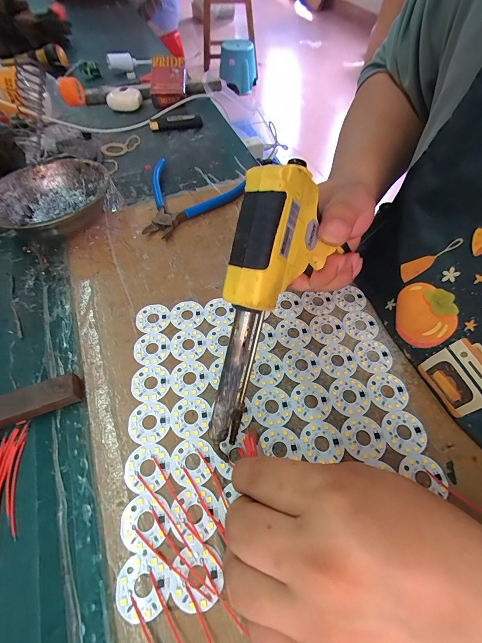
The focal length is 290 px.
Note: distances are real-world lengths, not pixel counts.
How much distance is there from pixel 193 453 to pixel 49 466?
0.10m

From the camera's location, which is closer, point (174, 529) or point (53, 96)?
point (174, 529)

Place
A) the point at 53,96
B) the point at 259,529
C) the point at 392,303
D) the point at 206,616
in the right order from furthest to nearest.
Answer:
the point at 53,96
the point at 392,303
the point at 206,616
the point at 259,529

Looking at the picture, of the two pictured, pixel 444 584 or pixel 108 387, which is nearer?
pixel 444 584

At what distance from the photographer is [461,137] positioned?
199mm

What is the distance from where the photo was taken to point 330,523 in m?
0.11

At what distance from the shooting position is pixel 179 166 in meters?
0.41

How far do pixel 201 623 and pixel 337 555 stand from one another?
0.11 meters

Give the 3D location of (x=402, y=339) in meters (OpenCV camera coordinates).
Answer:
(0.131, 0.015, 0.237)

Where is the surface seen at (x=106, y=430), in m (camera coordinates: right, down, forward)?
(-0.098, 0.080, 0.215)

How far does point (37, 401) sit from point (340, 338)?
243 millimetres

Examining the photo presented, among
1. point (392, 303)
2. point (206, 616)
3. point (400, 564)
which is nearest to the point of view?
point (400, 564)

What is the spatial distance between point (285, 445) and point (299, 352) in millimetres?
76

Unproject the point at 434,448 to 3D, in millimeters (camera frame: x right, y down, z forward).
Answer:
(138, 90, 209)

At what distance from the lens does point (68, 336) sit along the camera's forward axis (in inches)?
10.37

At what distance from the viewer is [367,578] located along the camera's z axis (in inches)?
4.13

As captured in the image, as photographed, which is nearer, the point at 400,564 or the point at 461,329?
the point at 400,564

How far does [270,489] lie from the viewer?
0.14m

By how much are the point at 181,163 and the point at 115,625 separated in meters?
0.47

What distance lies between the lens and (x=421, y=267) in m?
0.23

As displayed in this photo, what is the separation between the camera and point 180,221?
33.6 centimetres

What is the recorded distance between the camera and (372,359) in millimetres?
246

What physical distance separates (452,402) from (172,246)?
28.6 cm
